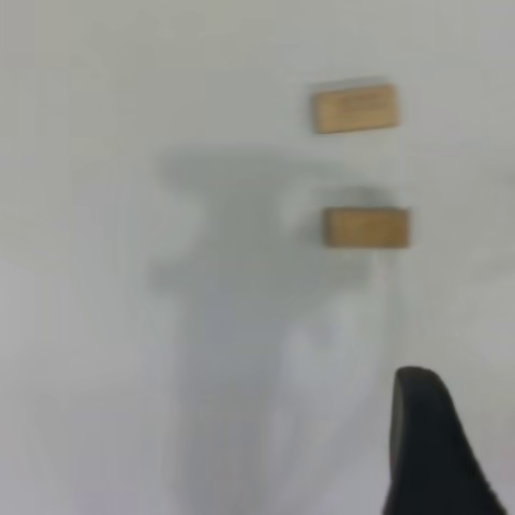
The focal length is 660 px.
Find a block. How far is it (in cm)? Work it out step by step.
Position in the image: (352, 227)
Edge pixels: (325, 228), (409, 228)
Apparent size = 409 - 325 = 84 px
Real size ≈ 6.1 cm
Distance from the camera = focal length * real size / apparent size = 660 * 6.1 / 84 = 47.9 cm
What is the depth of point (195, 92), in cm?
50.4
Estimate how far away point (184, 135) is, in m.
0.506
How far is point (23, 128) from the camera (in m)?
0.506
